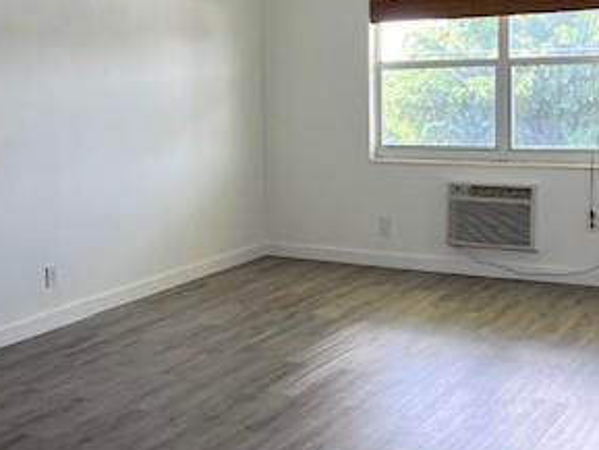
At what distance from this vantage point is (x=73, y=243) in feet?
17.9

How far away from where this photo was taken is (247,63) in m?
7.09

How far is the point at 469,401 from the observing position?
13.8 feet

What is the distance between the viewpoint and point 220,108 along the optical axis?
22.3 feet

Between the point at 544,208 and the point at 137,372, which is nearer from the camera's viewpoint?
the point at 137,372

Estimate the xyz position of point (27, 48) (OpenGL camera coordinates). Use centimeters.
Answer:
(-152, 98, -502)

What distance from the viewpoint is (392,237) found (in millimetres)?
6971

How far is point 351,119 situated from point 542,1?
159 centimetres

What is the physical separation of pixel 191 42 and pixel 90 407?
124 inches

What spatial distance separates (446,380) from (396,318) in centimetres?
112

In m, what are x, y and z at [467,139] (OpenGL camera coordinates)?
(1.18, 0.61, -6.74)

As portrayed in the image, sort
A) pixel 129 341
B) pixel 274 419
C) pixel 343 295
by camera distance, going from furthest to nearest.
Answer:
pixel 343 295 → pixel 129 341 → pixel 274 419

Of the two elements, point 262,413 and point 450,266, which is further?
point 450,266

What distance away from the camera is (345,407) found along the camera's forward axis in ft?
13.5

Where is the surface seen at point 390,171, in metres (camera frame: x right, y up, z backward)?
(0.66, 0.40, -6.90)

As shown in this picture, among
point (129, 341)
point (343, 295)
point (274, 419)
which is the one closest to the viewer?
point (274, 419)

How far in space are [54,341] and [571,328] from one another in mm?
2853

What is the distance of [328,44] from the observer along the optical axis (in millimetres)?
6998

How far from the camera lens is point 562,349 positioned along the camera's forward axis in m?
5.00

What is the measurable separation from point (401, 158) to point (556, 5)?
1517 mm

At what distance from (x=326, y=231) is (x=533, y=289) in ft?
5.32

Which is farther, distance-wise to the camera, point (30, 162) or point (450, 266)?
point (450, 266)

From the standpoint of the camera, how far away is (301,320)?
5.55m
